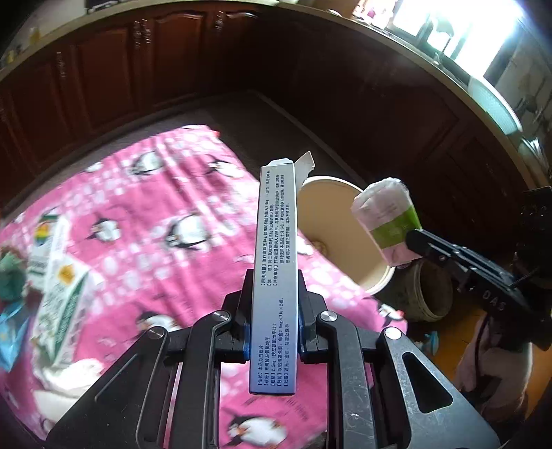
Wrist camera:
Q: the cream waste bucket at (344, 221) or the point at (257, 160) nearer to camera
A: The cream waste bucket at (344, 221).
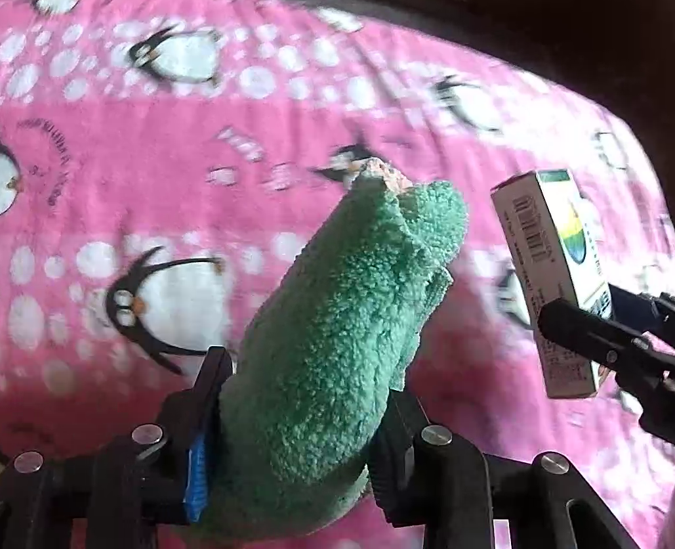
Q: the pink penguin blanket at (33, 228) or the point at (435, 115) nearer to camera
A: The pink penguin blanket at (33, 228).
